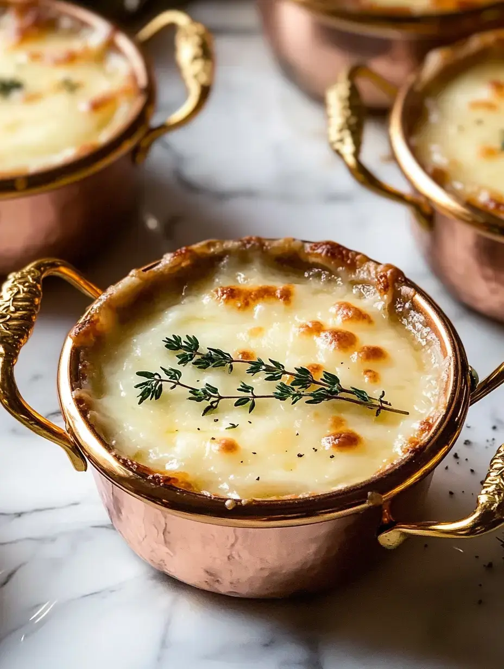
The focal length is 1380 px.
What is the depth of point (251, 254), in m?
0.445
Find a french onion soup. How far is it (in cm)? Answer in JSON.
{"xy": [262, 369], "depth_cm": 40.3}
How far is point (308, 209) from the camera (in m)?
0.573
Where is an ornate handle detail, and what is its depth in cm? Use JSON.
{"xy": [352, 134], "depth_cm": 49.8}
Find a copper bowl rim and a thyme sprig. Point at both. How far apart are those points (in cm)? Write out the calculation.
Copper bowl rim: pixel (295, 505), depth: about 37.0 cm
Thyme sprig: pixel (247, 391), depth: about 39.8 cm
Offset in the image plane: about 3.2 cm
Depth offset = 39.8 - 37.0 = 2.8 cm
Straight-line distance = sqrt(offset in the image plane^2 + depth offset^2) = sqrt(3.2^2 + 2.8^2) = 4.3 cm
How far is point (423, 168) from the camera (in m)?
0.487
